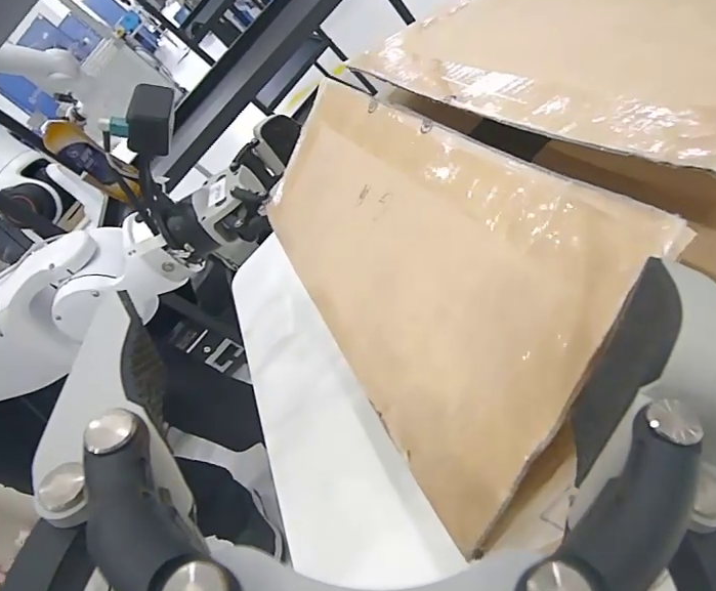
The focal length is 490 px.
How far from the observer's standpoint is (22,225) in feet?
2.663

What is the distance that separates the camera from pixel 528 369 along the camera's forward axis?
155mm

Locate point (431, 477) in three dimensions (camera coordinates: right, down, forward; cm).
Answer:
(2.5, 6.5, 18.1)

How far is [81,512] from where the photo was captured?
0.084m

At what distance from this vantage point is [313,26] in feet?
2.452

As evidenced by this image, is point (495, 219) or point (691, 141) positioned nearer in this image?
point (691, 141)

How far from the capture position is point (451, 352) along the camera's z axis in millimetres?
186

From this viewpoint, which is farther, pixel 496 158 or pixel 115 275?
pixel 115 275

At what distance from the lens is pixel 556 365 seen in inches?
5.77

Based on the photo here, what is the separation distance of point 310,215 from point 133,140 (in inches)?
6.99

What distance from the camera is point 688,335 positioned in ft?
0.252

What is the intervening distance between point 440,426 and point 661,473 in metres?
0.117

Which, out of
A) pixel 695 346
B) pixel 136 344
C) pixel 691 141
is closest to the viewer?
pixel 695 346

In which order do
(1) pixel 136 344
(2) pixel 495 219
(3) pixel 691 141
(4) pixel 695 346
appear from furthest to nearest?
(2) pixel 495 219 → (3) pixel 691 141 → (1) pixel 136 344 → (4) pixel 695 346

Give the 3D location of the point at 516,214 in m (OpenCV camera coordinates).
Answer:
(0.057, -0.027, 0.177)

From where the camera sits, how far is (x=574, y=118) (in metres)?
0.183

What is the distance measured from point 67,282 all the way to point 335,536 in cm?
31.3

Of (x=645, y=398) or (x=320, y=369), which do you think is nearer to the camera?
(x=645, y=398)

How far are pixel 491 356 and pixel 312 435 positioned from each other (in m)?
0.345

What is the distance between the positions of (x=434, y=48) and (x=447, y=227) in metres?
0.169

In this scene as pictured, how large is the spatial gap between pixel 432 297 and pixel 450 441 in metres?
0.055

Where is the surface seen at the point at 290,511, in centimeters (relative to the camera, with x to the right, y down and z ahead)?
(-6.0, 19.0, 46.3)

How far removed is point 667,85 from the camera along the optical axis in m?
0.169
